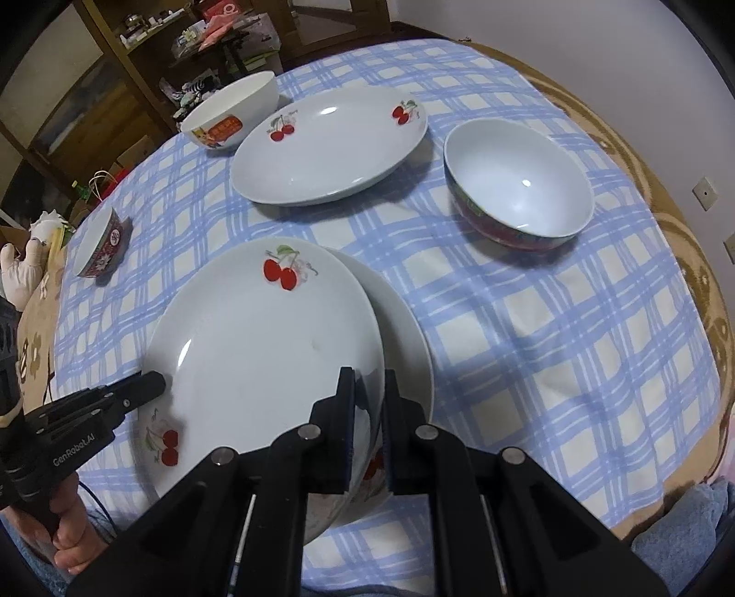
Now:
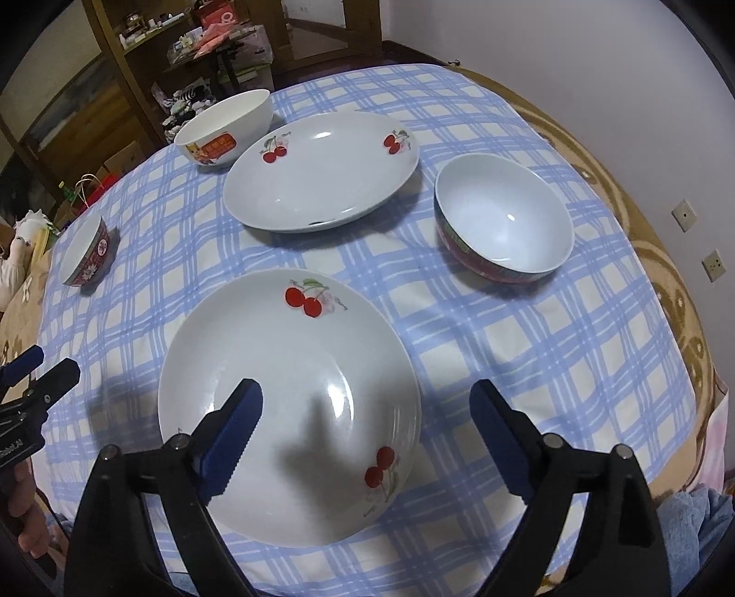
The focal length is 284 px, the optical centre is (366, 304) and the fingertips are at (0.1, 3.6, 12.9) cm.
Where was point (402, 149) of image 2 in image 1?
[411, 119]
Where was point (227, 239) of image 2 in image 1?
[235, 218]
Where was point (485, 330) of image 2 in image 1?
[504, 301]
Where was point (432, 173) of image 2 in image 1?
[443, 141]
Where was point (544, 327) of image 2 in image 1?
[566, 298]
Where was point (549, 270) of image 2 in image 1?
[569, 235]
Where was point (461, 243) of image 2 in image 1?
[474, 207]
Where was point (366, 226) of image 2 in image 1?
[376, 196]
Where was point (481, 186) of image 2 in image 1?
[493, 152]
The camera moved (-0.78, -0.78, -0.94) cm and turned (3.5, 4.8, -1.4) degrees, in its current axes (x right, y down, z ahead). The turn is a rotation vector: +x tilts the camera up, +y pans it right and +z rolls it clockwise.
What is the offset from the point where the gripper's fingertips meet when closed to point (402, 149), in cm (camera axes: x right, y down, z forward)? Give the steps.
Match in image 1: (411, 119)
Lens distortion: too large to triangulate
Estimated depth ≈ 23.9 cm
Right of the camera ≈ 3.4 cm
Down from the camera ≈ -14.7 cm
Offset = (right, down, depth) − fingertips = (3.4, -14.7, 23.9) − (0.1, 3.6, 12.9) = (3.3, -18.3, 11.0) cm
Between the fingers? no
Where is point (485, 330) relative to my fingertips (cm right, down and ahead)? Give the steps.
Match in image 1: (504, 301)
Lens distortion: small
With the camera's turn undone = (504, 301) rotated by (-3.5, -4.8, 1.4) degrees = (476, 321)
Parallax in x = 476 − 485 = -9 px, too small to triangulate
Estimated depth ≈ 18.2 cm
Right of the camera ≈ 8.2 cm
Down from the camera ≈ 1.8 cm
Offset = (right, down, depth) − fingertips = (8.2, 1.8, 18.2) − (0.1, 3.6, 12.9) = (8.1, -1.8, 5.3) cm
Between the fingers? no
